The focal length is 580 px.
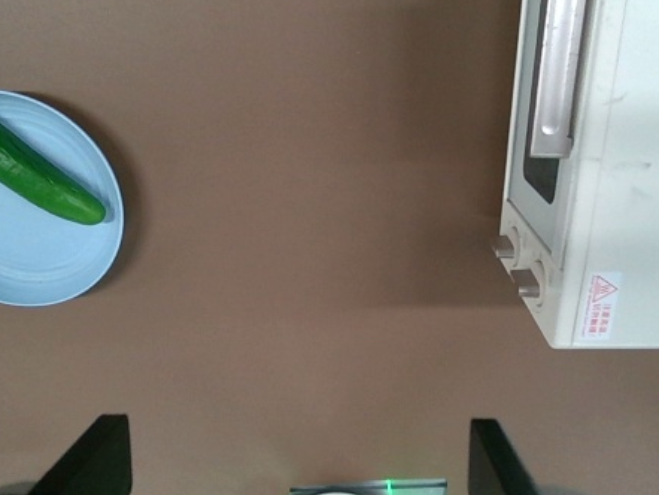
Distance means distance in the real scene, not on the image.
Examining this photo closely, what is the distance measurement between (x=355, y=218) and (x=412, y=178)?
0.072 meters

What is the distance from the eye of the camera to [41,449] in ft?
2.384

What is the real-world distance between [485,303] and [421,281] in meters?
0.079

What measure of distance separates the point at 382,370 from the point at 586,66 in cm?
43.2

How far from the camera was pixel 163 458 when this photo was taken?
2.396ft

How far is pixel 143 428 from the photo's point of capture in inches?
28.06

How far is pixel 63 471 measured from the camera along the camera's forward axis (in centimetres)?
11.2

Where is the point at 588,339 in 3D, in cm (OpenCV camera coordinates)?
(18.9, 6.7, 41.6)

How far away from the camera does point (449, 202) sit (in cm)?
59.4

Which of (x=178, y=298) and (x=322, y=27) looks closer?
(x=322, y=27)

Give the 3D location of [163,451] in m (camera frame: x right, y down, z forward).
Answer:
(-0.205, 0.251, 0.726)

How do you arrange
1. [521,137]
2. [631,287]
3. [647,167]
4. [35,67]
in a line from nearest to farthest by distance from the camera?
1. [647,167]
2. [631,287]
3. [521,137]
4. [35,67]

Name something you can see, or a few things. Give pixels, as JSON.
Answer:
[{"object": "door", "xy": [535, 41]}]

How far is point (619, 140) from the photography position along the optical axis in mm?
357

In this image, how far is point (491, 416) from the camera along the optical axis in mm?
704

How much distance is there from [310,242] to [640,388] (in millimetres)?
439

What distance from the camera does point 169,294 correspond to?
0.639 metres

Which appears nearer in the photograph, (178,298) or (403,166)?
(403,166)
